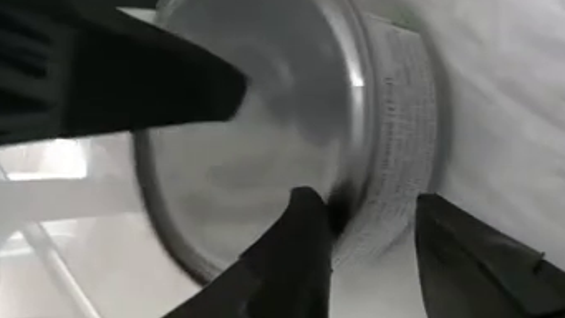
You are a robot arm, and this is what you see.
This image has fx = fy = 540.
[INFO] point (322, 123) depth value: 107mm.
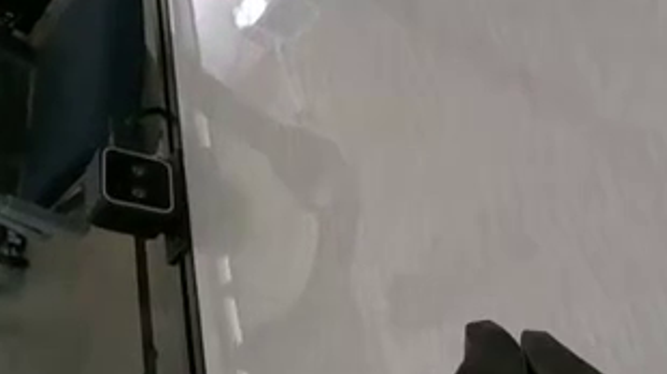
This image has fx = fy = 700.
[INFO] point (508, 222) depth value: 272mm.
